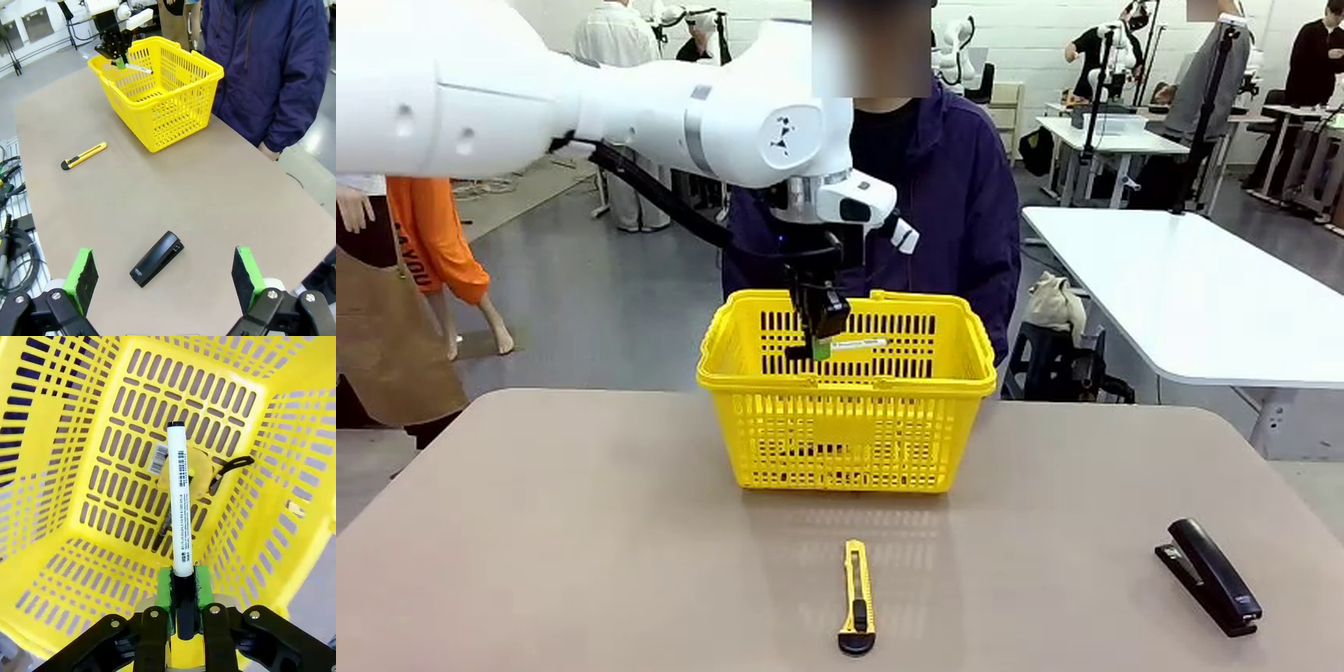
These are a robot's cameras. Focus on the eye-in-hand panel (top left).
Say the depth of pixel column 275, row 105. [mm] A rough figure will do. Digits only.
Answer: 734
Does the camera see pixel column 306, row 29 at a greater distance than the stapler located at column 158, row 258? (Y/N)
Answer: Y.
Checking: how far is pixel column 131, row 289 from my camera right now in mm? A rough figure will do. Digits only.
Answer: 447
